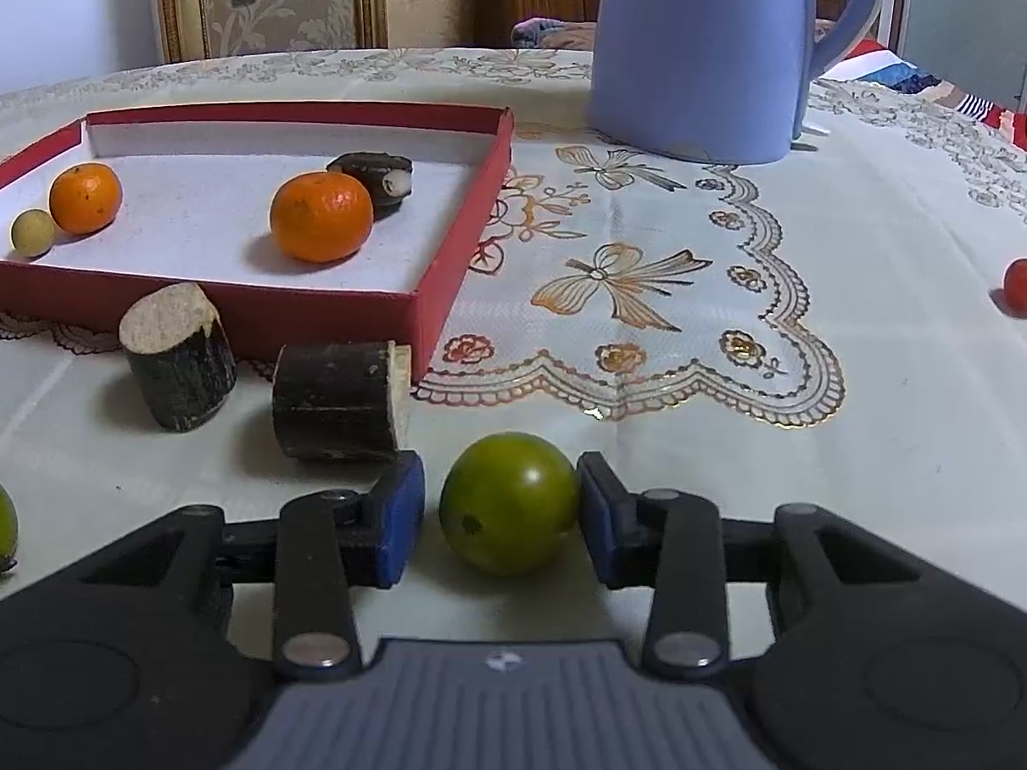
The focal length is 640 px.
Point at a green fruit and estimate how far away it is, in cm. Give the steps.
Pixel: (511, 490)
Endpoints: (452, 468), (564, 535)
Span in pixels = sqrt((564 - 452)**2 + (535 - 468)**2) = 131 px
Real span ~ 2.7 cm
Distance = focal length * real span / span in pixels = 640 * 2.7 / 131 = 13.2 cm
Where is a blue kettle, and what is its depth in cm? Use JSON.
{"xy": [710, 54], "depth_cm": 34.6}
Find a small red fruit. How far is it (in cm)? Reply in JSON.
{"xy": [1025, 280], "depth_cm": 23.4}
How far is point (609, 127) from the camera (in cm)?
40.4
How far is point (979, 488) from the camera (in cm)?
15.6
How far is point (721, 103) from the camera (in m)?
0.358
